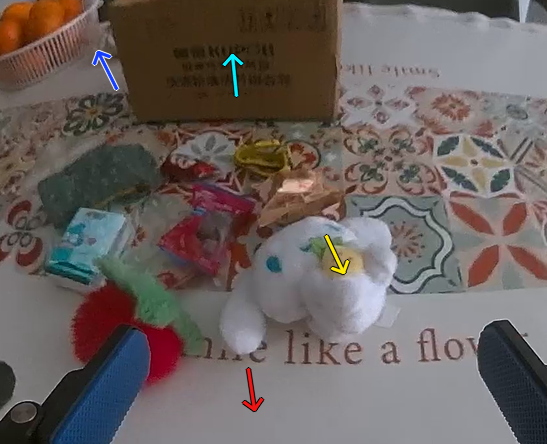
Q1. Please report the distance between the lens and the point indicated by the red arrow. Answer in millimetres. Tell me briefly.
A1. The depth is 245 mm.

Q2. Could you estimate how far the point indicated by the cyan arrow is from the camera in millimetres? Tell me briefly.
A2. Roughly 366 mm from the viewpoint.

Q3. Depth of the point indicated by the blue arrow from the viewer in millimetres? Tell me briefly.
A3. Roughly 570 mm.

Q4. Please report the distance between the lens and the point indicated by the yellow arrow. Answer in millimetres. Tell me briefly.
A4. I'd say 233 mm.

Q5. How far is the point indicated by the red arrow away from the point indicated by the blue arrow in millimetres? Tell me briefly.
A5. I'd say 582 mm.

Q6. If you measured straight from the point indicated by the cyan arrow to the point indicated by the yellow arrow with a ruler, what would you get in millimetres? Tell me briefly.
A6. My estimate is 248 mm.

